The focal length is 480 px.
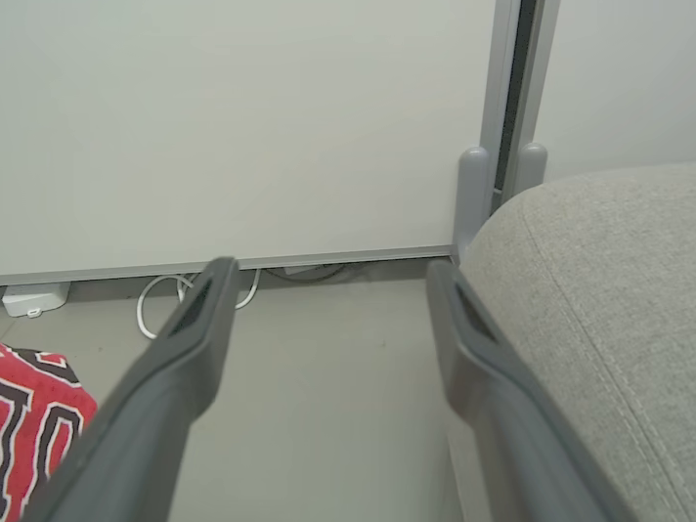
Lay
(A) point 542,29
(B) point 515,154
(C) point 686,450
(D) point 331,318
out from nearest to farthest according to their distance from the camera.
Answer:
(C) point 686,450, (A) point 542,29, (B) point 515,154, (D) point 331,318

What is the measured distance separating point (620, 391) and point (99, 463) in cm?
22.1

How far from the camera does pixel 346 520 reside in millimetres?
502

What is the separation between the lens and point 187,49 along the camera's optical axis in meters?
0.555

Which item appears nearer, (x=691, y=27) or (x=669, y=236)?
(x=669, y=236)

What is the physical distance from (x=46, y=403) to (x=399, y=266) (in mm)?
665

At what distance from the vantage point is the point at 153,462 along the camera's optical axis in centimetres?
6.8

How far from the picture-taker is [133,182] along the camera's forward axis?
25.75 inches

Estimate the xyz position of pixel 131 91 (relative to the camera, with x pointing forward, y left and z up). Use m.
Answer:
(0.580, 0.270, 0.211)

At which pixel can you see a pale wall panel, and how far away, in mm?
(106, 48), 548 mm

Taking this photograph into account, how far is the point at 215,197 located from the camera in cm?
67.5

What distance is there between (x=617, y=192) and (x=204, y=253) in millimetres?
571

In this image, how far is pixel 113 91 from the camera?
22.80 inches

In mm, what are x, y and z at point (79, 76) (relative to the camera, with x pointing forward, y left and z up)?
(566, 329, 226)

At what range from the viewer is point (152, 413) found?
2.77 inches

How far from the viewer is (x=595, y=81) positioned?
1.980 feet

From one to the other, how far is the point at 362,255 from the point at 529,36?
0.374 metres

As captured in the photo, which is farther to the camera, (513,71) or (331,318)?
(331,318)
